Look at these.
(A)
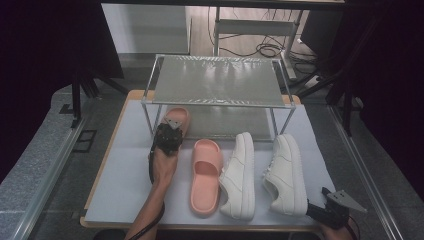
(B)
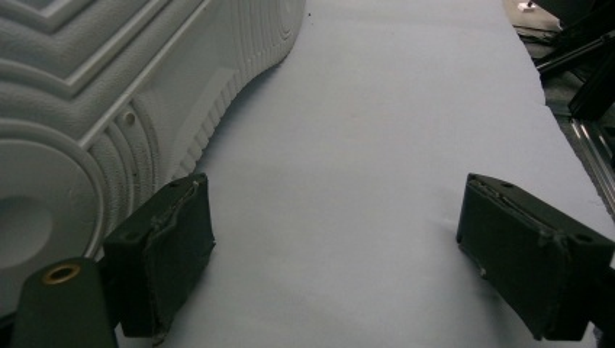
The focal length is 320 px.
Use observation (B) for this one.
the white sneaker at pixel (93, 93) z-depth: 7.0 cm
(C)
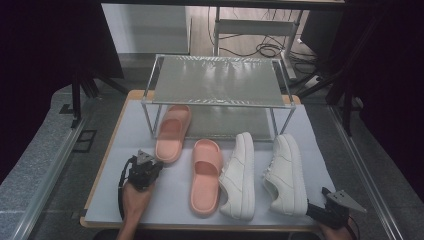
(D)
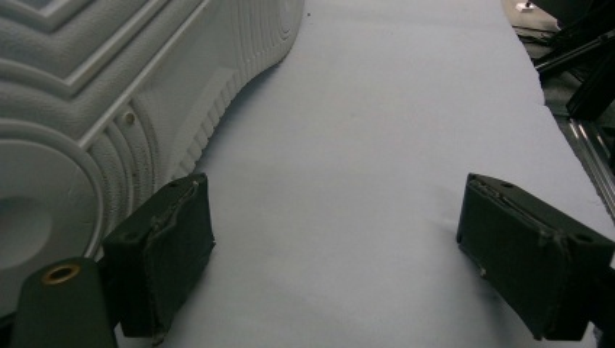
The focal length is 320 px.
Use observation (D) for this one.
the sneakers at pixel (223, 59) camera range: 12.0 cm
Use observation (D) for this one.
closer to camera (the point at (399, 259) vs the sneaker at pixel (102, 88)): the sneaker at pixel (102, 88)
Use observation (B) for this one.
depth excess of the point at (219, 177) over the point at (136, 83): 4.5 cm
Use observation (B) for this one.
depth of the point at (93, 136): 7.2 cm
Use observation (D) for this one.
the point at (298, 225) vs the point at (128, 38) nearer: the point at (128, 38)
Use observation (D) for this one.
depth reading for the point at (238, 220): 11.3 cm
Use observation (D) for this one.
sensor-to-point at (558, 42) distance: 107.4 cm
